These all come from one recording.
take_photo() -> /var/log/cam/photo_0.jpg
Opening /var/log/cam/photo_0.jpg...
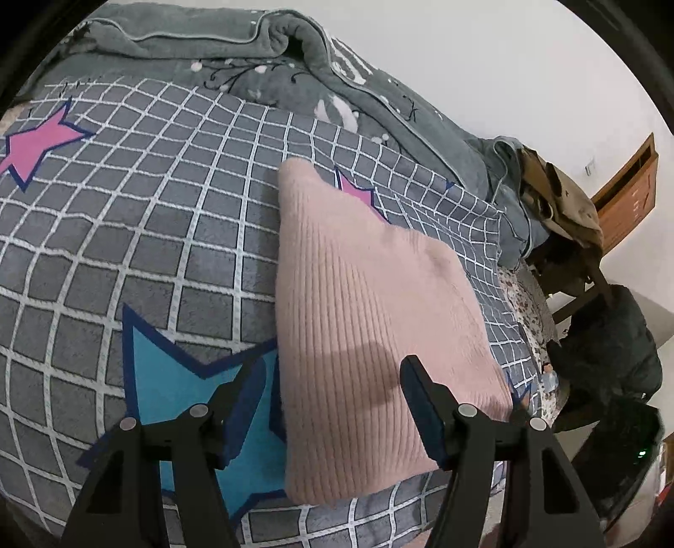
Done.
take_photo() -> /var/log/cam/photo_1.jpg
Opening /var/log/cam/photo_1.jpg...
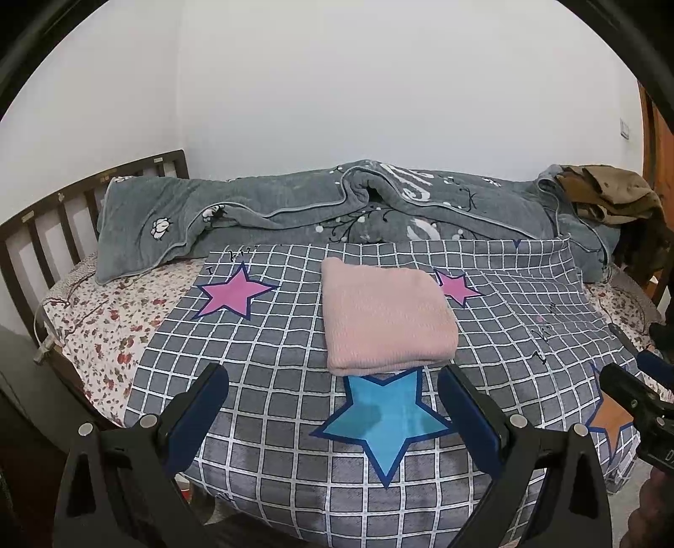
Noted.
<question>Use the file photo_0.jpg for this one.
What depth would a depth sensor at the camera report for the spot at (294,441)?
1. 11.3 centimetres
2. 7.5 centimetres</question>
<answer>1. 11.3 centimetres</answer>
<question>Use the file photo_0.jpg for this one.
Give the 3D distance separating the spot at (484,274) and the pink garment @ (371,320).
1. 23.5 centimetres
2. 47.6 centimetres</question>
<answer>2. 47.6 centimetres</answer>
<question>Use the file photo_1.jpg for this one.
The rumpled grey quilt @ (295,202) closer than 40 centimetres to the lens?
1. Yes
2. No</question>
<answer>2. No</answer>
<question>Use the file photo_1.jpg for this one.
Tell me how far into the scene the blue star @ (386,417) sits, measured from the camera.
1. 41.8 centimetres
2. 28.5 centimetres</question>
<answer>2. 28.5 centimetres</answer>
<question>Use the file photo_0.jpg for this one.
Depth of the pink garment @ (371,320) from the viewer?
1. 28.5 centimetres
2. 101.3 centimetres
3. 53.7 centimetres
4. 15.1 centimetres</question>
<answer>4. 15.1 centimetres</answer>
